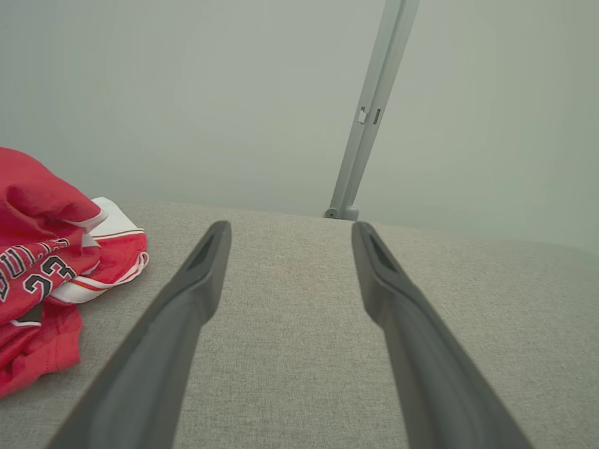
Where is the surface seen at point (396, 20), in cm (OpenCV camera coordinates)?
(19.7, -41.3, 60.7)

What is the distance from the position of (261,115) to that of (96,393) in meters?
0.667

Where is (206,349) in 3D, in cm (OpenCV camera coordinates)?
(-7.5, 10.1, 24.5)

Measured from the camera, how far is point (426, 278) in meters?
0.387

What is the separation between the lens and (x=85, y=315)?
24.6cm

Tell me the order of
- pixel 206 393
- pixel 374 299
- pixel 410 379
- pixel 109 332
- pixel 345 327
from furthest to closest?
pixel 345 327
pixel 109 332
pixel 206 393
pixel 374 299
pixel 410 379

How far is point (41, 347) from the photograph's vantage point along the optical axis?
201 mm

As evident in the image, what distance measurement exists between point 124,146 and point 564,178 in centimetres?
114.7

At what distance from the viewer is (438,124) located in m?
0.738

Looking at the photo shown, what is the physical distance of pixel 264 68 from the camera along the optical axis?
2.006ft

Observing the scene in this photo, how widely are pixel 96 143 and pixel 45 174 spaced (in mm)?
521

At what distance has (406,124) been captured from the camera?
2.391 feet

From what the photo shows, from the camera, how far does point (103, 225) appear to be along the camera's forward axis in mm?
346

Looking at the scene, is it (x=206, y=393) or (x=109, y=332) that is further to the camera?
(x=109, y=332)

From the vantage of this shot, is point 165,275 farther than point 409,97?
No

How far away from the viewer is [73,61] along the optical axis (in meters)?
0.553

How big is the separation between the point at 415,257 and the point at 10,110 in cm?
83.0

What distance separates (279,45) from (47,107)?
1.646ft

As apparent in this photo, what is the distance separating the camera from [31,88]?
22.26 inches

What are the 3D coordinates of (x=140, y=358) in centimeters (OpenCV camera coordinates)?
(-3.1, 2.7, 5.9)

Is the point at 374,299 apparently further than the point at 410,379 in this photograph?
Yes

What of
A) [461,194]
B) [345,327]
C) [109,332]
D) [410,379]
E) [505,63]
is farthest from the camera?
[461,194]

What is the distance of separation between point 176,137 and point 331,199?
0.403m
